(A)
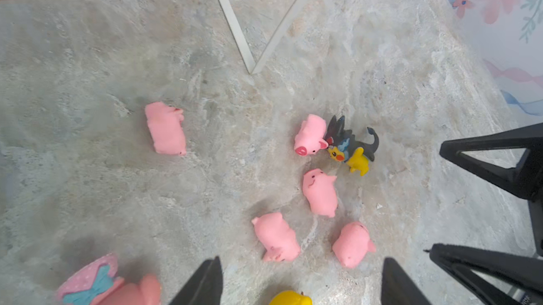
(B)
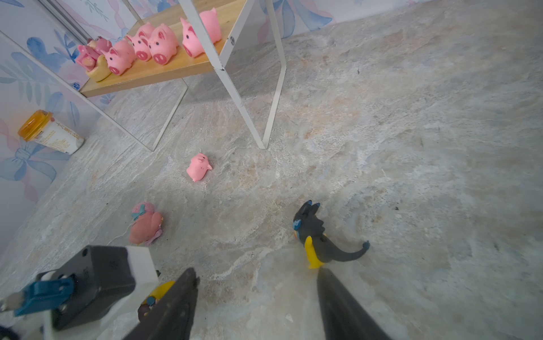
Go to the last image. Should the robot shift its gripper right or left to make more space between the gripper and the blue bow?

Right.

